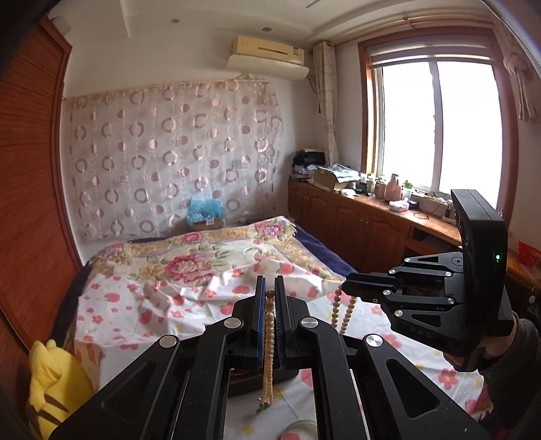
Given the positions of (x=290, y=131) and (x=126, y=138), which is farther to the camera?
(x=290, y=131)

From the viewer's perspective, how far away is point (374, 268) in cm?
145.9

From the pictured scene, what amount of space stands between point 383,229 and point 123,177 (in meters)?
2.251

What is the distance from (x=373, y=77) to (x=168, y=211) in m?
2.485

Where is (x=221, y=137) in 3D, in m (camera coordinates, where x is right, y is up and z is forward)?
(-0.483, 0.911, 1.865)

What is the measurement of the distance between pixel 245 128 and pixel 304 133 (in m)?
0.735

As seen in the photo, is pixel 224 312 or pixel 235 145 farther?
pixel 235 145

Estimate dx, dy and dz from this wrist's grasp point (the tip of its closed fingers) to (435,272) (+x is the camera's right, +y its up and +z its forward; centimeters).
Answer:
(16.0, -0.6, 2.1)

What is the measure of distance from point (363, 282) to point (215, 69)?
2249 millimetres

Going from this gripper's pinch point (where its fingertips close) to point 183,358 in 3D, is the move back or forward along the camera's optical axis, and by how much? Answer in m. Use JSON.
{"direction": "back", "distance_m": 0.071}

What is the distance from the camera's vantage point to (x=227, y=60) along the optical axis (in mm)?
1571

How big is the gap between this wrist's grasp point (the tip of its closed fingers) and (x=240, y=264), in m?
1.014

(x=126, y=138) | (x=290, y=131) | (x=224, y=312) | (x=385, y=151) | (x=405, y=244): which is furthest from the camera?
(x=290, y=131)

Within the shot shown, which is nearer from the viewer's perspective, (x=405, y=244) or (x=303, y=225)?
(x=405, y=244)

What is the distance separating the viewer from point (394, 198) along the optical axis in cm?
144.8

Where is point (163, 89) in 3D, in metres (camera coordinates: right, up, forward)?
(-0.995, 1.314, 1.423)

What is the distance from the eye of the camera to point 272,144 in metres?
2.088

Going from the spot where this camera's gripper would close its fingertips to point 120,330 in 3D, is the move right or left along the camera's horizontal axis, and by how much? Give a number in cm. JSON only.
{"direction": "left", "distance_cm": 54.2}

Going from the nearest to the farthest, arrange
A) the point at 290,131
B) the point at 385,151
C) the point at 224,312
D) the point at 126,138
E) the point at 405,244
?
the point at 224,312
the point at 405,244
the point at 126,138
the point at 385,151
the point at 290,131

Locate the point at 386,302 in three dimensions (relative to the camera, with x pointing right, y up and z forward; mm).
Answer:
(99, -61, 149)

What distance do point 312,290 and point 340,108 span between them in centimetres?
200.6

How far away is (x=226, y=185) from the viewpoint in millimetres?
2078

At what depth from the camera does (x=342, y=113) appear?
1906mm

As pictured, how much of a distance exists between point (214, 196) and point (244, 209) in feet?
1.163

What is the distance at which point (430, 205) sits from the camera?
4.103 feet

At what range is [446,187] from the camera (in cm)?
121.6

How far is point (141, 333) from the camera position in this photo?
0.565m
